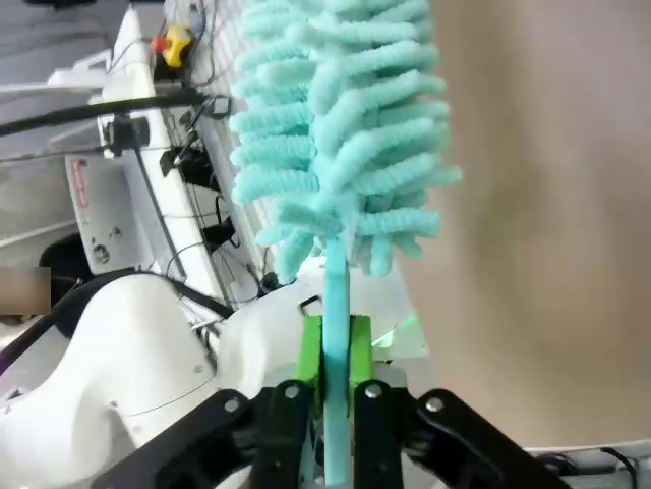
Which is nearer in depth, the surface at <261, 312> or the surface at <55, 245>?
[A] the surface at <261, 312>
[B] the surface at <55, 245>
[A]
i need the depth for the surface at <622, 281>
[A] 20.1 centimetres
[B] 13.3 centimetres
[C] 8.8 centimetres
[A]
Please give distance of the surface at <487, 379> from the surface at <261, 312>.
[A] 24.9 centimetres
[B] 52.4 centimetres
[A]
